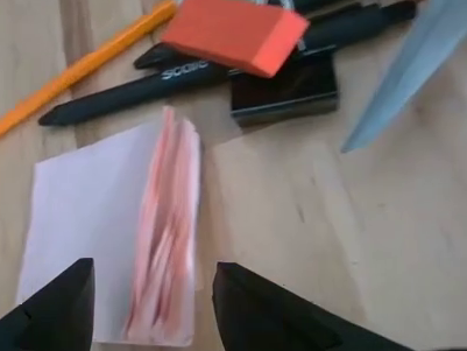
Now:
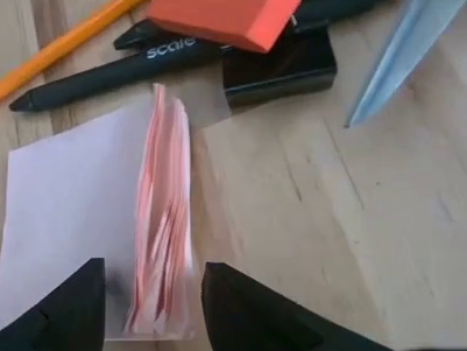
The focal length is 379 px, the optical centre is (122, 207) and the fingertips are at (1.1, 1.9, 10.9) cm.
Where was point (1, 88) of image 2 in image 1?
[31, 103]
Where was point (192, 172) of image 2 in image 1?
[201, 187]
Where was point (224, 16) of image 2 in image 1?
[232, 42]
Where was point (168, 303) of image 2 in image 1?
[165, 310]
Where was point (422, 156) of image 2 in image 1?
[424, 181]
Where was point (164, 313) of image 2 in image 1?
[161, 319]
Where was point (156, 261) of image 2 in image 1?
[157, 270]
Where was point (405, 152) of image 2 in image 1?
[410, 176]
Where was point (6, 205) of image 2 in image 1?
[31, 213]
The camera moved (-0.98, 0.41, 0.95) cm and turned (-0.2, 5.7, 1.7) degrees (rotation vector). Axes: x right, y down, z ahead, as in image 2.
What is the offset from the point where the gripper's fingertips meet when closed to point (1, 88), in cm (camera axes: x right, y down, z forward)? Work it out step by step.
Match in image 1: (31, 103)
Lens distortion: small
With the camera's turn undone = (31, 103) rotated by (0.2, -5.7, -1.7) degrees = (-13, 102)
Parallax in x = -13 − 1 = -14 px
Pixels from centre = -13 − 122 = -135 px
Depth = (focal length × move right − pixels from centre × move ahead) / parallax = (379 × (-0.98) − (-135) × 0.95) / (-14) = (-371.42 − (-128.25)) / (-14) = -243.17 / (-14) = 17.4 cm
Right of the camera = (x − centre x) × depth / focal length = (1 − 122) × 17.4 / 379 = -5.6 cm
Down from the camera = (y − centre y) × depth / focal length = (88 − 207) × 17.4 / 379 = -5.5 cm
Offset = (right, down, depth) − fingertips = (-5.6, -5.5, 17.4) − (1.1, 1.9, 10.9) = (-6.7, -7.4, 6.5) cm
Between the fingers? no
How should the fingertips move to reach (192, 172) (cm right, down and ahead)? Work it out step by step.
Match in image 1: (201, 187)
Lens distortion: small
With the camera's turn undone = (201, 187) rotated by (0.2, -5.7, -1.7) degrees = (162, 184)
Parallax in x = 162 − 192 = -30 px
Pixels from centre = 162 − 122 = 40 px
Depth = (focal length × move right − pixels from centre × move ahead) / parallax = (379 × (-0.98) − 40 × 0.95) / (-30) = (-371.42 − 38) / (-30) = -409.42 / (-30) = 13.6 cm
Right of the camera = (x − centre x) × depth / focal length = (192 − 122) × 13.6 / 379 = 2.5 cm
Down from the camera = (y − centre y) × depth / focal length = (172 − 207) × 13.6 / 379 = -1.3 cm
Offset = (right, down, depth) − fingertips = (2.5, -1.3, 13.6) − (1.1, 1.9, 10.9) = (1.4, -3.2, 2.7) cm
Between the fingers? no
